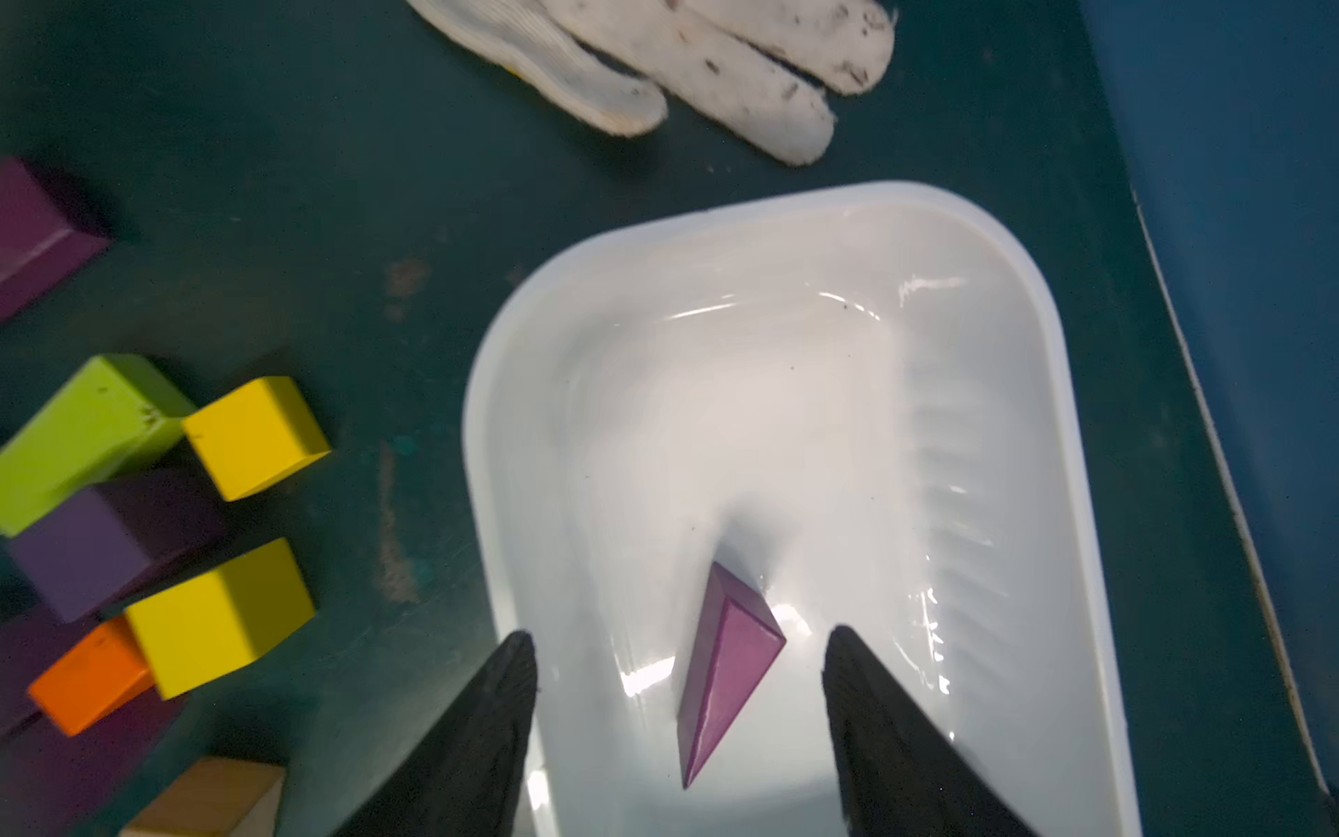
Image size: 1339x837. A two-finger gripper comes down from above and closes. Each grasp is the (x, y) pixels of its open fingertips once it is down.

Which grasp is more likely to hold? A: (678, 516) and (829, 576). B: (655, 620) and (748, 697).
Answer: B

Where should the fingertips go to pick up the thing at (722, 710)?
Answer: [[635, 621], [780, 697]]

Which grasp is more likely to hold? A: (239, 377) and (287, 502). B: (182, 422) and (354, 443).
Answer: A

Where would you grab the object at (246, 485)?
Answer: [[218, 385], [317, 488]]

